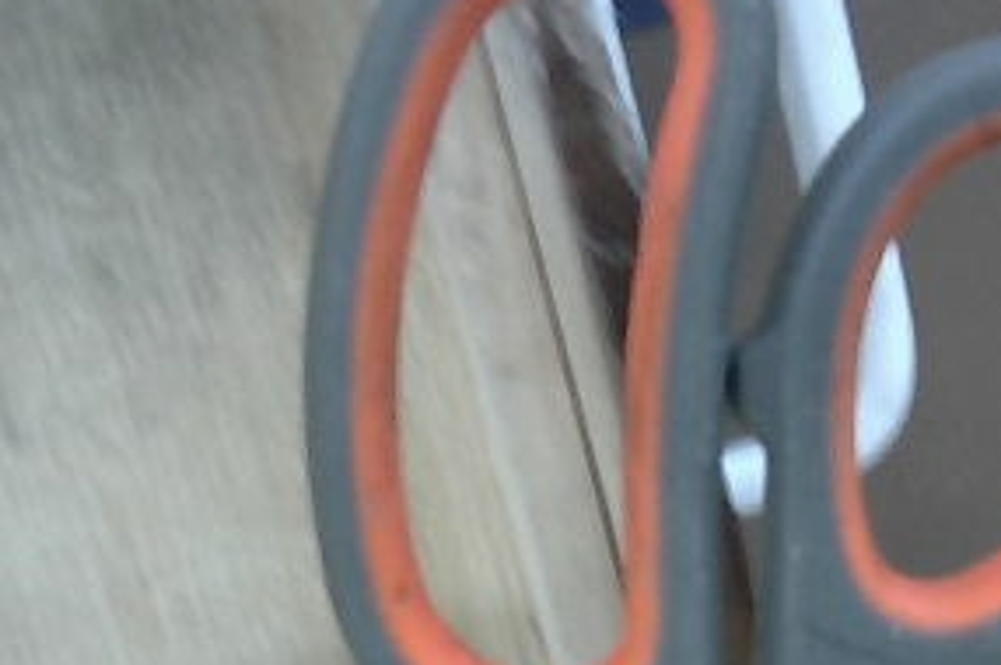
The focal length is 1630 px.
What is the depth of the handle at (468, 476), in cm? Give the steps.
True size ≈ 3.4 cm
Edges: (312, 470), (714, 488)
Size in pixels = √((714 - 312)² + (488 - 470)²) = 402 px
Depth = focal length · true size / size in pixels = 1630 · 3.4 / 402 = 13.8 cm
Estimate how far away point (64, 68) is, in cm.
22.7
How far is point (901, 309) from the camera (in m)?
0.213
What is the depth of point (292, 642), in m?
0.240
